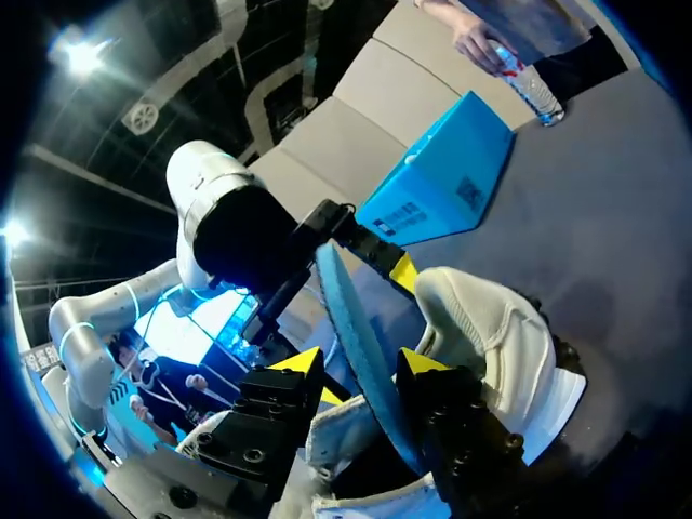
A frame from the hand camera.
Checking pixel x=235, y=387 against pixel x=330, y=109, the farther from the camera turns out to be pixel x=330, y=109.
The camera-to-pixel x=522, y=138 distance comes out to 0.32 m.
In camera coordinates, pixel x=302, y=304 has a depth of 1.89 m.
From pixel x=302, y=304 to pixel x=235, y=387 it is 0.96 m.
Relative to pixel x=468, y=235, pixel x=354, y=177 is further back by 1.65 m.
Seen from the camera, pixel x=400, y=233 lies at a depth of 0.51 m.
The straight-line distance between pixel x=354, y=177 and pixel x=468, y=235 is 1.83 m.
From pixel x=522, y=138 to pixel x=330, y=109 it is 2.17 m.
